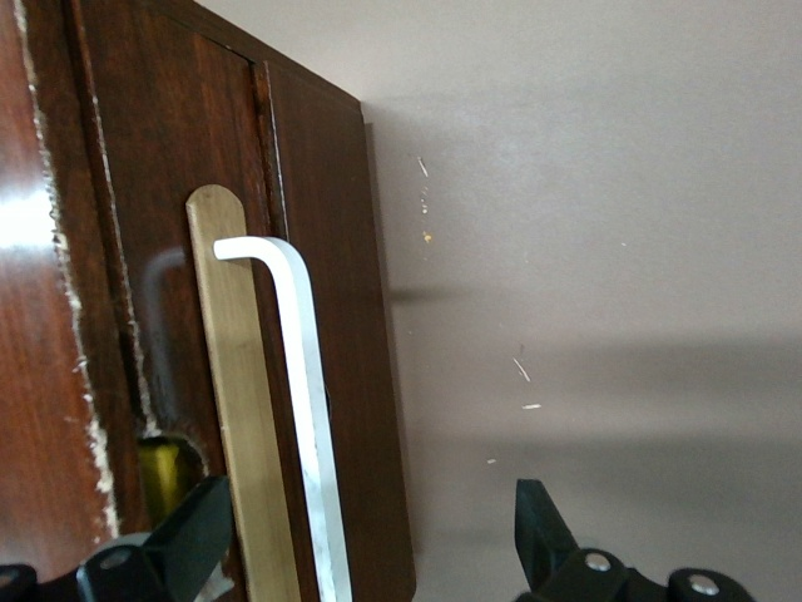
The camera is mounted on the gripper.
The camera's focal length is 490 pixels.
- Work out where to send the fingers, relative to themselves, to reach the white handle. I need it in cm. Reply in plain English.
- The TCP reaches the white handle after a tool-frame translation of 3.4 centimeters left, 8.0 centimeters up and 1.3 centimeters forward.
